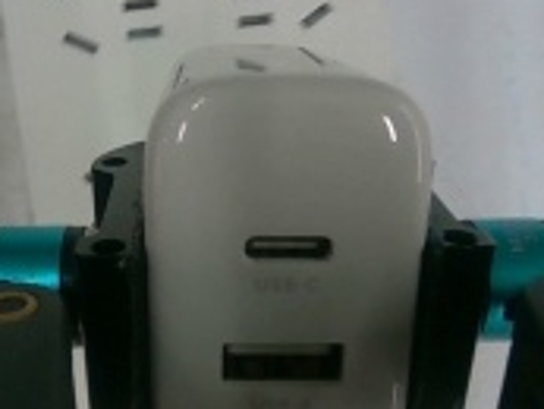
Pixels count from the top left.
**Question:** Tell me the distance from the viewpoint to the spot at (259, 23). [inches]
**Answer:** 6.2 in

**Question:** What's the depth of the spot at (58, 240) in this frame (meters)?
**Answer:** 0.078 m

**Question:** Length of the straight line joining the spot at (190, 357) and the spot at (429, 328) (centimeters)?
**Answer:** 2.8 cm

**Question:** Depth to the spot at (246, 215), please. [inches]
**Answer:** 3.0 in

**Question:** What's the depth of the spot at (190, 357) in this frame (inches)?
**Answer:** 3.1 in

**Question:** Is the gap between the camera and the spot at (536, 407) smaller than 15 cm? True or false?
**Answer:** true

